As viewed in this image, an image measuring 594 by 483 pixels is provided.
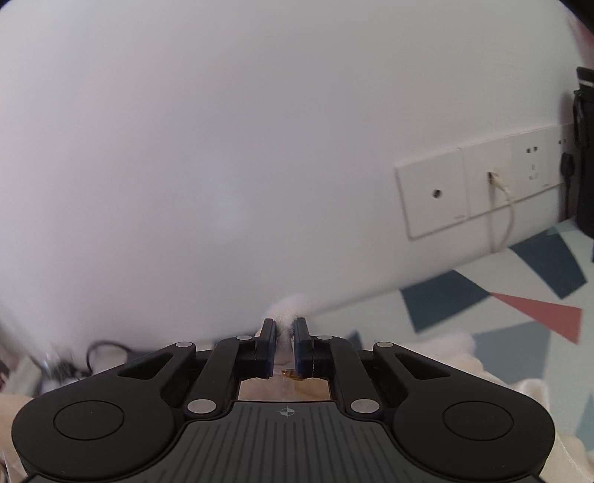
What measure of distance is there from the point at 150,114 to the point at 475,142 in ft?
1.199

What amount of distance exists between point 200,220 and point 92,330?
1.084 ft

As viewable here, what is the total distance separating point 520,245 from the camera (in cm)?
29.0

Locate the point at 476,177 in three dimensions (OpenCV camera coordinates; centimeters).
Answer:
(23.0, -9.5, 26.4)

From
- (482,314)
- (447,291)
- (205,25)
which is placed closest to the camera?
(205,25)

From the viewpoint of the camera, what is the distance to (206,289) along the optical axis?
35.6 centimetres

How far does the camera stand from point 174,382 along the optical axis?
0.067 m

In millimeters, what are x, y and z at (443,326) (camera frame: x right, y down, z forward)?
(177, 77, 265)

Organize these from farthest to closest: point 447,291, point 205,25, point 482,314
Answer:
1. point 447,291
2. point 482,314
3. point 205,25

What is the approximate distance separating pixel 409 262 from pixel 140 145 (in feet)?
1.145

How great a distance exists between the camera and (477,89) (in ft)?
0.702

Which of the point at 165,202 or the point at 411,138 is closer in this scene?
the point at 411,138

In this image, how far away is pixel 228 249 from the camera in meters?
0.325

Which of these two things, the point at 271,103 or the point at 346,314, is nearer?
the point at 271,103

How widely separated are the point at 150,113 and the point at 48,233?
260 mm

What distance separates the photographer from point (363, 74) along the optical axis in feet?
0.733

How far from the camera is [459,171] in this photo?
0.865 feet

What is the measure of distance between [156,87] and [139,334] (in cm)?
37.2

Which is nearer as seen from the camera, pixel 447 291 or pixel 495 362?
pixel 495 362

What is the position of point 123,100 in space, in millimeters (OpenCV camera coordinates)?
(-176, -172, 233)

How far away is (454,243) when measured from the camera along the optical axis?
31.0 centimetres

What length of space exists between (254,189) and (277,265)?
0.318 ft

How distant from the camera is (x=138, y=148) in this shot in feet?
0.862
